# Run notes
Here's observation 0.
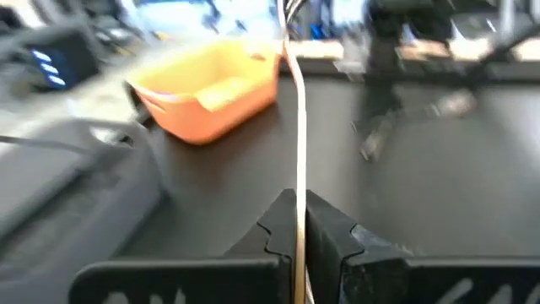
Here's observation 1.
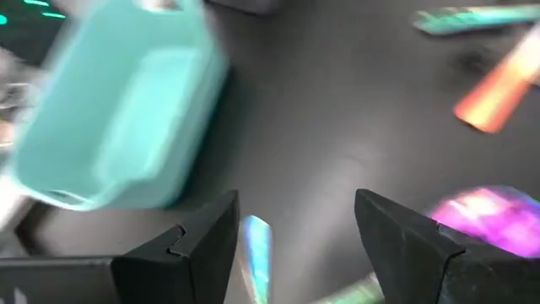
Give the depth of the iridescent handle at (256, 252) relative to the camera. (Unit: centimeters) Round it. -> 22 centimetres
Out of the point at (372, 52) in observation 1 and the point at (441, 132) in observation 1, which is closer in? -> the point at (441, 132) in observation 1
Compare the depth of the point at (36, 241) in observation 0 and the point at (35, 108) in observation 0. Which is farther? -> the point at (35, 108) in observation 0
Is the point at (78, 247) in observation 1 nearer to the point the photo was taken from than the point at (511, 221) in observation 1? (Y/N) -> N
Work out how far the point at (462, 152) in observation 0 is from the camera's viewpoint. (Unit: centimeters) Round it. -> 31 centimetres
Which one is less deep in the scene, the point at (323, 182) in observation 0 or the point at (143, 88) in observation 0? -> the point at (323, 182) in observation 0
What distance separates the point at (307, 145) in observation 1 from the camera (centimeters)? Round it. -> 23 centimetres
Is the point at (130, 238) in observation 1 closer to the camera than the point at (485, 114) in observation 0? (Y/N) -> Y
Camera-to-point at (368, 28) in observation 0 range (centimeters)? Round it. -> 45 centimetres
